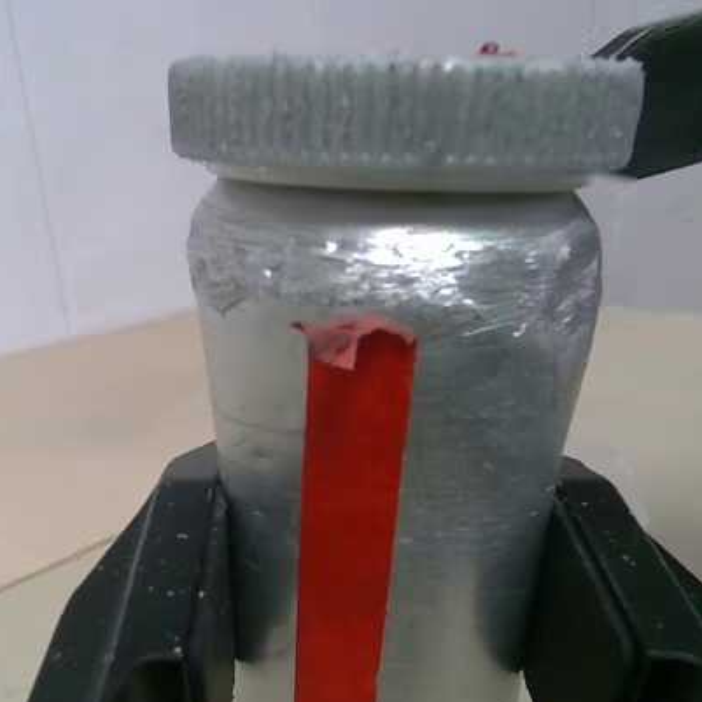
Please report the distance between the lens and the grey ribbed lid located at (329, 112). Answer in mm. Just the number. 57
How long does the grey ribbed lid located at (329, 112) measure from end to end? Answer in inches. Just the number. 1.6
